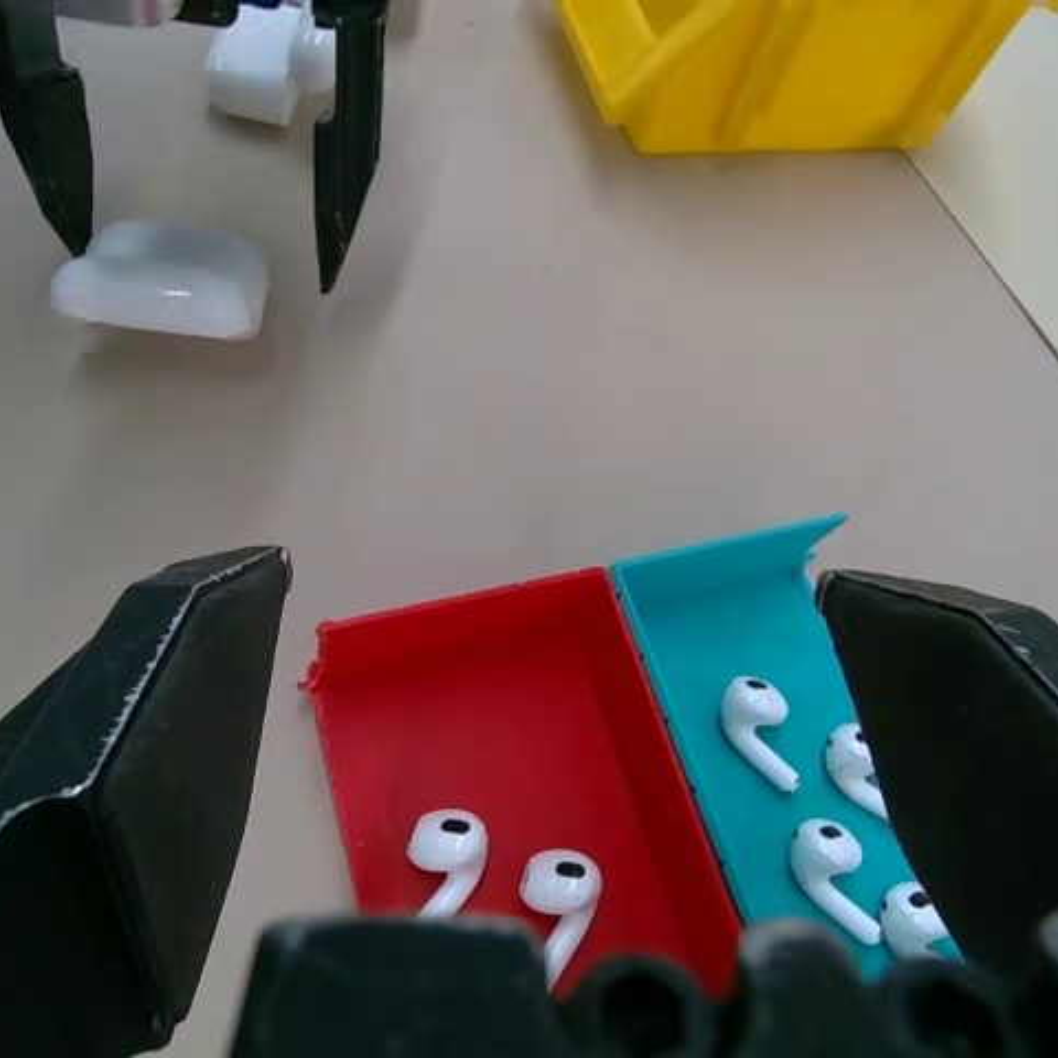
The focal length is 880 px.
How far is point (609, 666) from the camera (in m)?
0.219
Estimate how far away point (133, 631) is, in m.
0.069
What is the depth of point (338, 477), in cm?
25.2
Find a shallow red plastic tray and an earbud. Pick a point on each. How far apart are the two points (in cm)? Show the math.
Shallow red plastic tray: at (501, 704), depth: about 22.3 cm
Earbud: at (825, 849), depth: about 21.1 cm
Offset in the image plane: about 8.6 cm
Depth offset = 22.3 - 21.1 = 1.2 cm
Total distance = sqrt(offset in the image plane^2 + depth offset^2) = sqrt(8.6^2 + 1.2^2) = 8.7 cm
